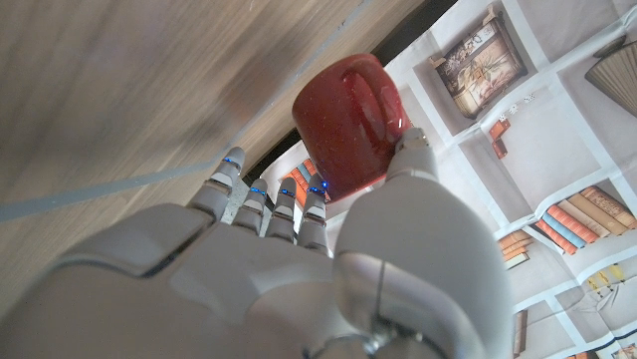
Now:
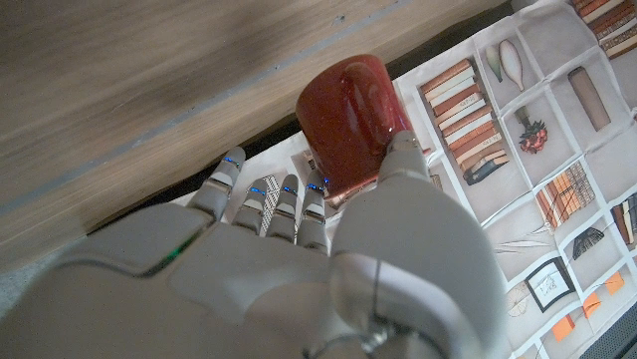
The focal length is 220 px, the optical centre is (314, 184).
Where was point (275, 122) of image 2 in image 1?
[389, 31]
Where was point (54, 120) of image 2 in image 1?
[262, 58]
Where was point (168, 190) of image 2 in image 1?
[293, 133]
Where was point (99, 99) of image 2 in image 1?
[292, 26]
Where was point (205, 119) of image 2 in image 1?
[343, 38]
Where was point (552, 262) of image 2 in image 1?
out of view
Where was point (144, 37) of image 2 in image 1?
out of view
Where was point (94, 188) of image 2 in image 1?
[257, 134]
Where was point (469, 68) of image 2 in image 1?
out of view
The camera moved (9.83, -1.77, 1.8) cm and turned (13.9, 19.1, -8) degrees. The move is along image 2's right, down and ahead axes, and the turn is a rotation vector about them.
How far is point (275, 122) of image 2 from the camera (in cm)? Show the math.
In image 1: (389, 31)
Lens distortion: small, but non-square pixels can throw off triangulation
Depth by eye ≈ 46.0 cm
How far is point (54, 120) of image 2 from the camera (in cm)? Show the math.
In image 1: (262, 58)
Lens distortion: small, but non-square pixels can throw off triangulation
Depth by eye ≈ 16.3 cm
